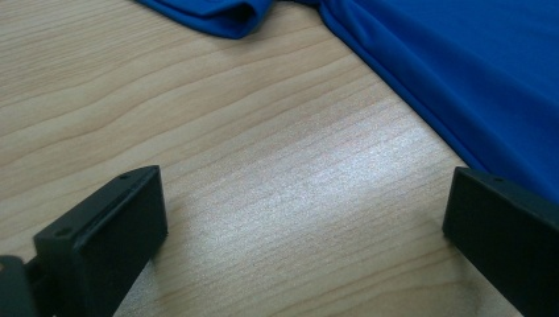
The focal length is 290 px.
**I'd like the distance from the camera to point <413, 138>. Roughly is fine.**
Roughly 11 cm from the viewpoint.

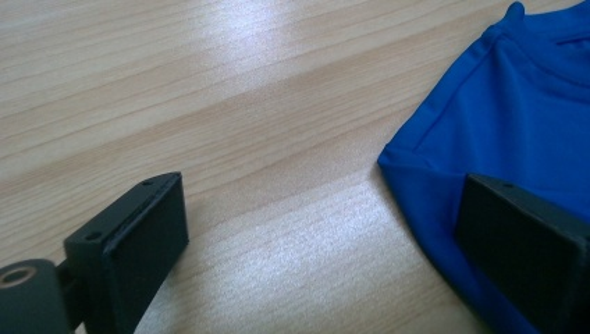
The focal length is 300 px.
**I'd like the distance from the camera to point <226, 242>. Roughly is fine.**
Roughly 10 cm from the viewpoint.

